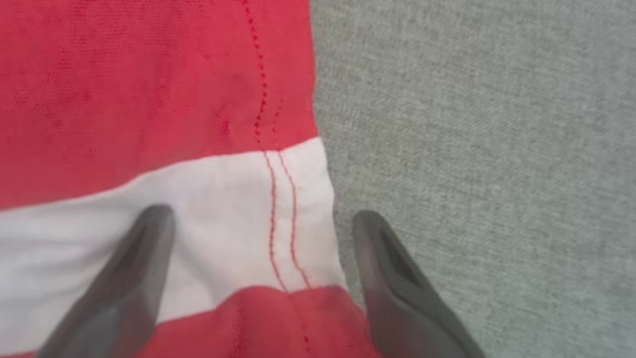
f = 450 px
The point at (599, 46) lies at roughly 156 mm from the camera.
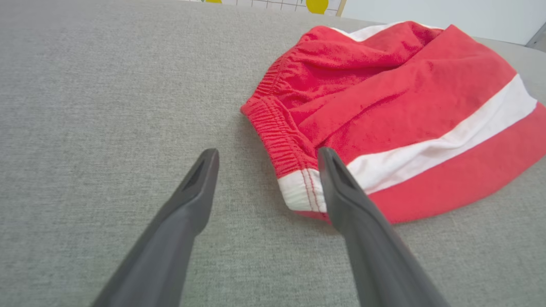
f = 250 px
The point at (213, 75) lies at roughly 213 mm from the camera.
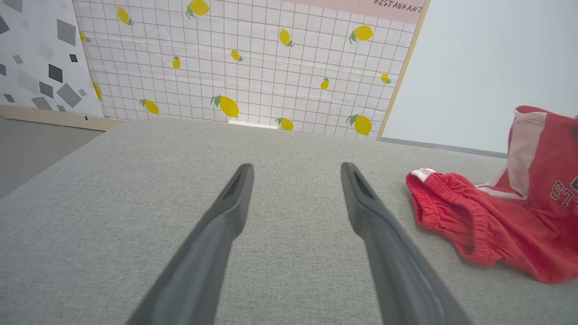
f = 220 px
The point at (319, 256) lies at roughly 212 mm from the camera.
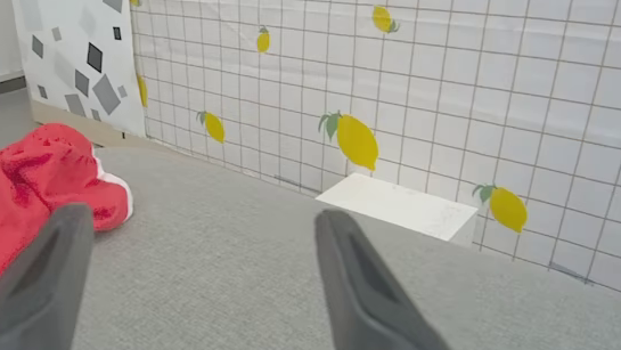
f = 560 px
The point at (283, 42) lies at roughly 1029 mm from the camera.
